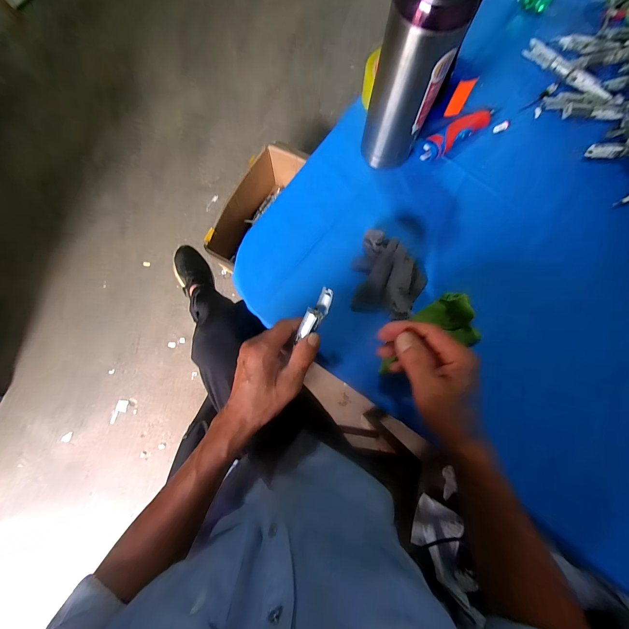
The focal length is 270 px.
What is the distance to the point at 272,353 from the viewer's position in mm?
296

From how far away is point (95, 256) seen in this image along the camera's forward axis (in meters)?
1.081

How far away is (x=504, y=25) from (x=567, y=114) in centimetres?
20.9

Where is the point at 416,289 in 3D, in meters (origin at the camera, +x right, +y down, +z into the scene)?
(0.150, -0.037, 0.400)

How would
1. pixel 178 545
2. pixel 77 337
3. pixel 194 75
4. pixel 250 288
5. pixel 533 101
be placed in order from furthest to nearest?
1. pixel 194 75
2. pixel 77 337
3. pixel 533 101
4. pixel 250 288
5. pixel 178 545

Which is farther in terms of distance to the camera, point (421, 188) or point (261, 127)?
point (261, 127)

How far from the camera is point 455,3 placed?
0.246 metres

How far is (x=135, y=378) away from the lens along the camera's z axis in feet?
3.311

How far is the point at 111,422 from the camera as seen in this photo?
3.188 ft

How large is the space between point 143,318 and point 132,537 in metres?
0.929

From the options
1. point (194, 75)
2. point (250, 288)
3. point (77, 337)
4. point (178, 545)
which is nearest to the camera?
point (178, 545)

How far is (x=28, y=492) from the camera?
0.975m

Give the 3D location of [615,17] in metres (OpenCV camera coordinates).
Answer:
(0.535, -0.528, 0.483)

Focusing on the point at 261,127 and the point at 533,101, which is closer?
the point at 533,101

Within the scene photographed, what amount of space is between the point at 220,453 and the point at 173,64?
1.634 metres

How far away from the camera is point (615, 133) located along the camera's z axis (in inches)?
17.51

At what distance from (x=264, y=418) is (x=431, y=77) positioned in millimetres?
414

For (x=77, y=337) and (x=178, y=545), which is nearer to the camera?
(x=178, y=545)

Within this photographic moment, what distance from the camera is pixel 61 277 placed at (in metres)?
1.101

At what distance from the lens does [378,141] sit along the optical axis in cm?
40.1

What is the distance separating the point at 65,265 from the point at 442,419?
56.58 inches

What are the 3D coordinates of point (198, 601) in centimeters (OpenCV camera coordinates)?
(-9.6, 23.7, 22.5)

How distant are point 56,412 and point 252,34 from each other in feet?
5.639
